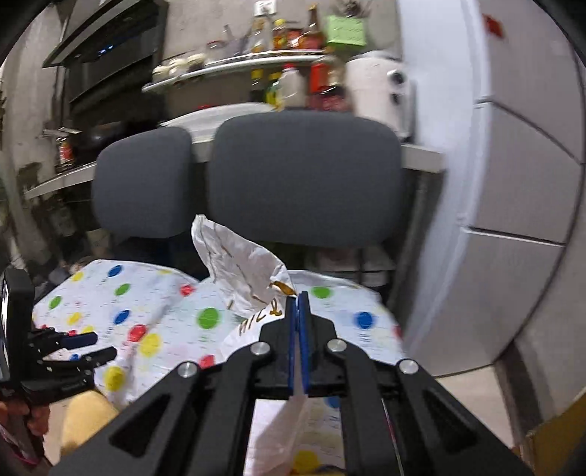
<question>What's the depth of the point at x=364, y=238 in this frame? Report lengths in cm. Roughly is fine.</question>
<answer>About 45 centimetres.</answer>
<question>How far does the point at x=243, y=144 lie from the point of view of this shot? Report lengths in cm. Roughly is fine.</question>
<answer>44 centimetres from the camera.</answer>
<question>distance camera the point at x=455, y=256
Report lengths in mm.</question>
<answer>Its depth is about 419 millimetres.</answer>
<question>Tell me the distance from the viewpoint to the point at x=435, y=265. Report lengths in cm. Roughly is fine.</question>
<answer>52 centimetres from the camera.</answer>
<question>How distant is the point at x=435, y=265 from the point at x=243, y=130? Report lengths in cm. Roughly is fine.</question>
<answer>About 57 centimetres, straight-line.</answer>
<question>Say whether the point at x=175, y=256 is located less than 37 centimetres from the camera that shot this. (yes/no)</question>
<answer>No.</answer>
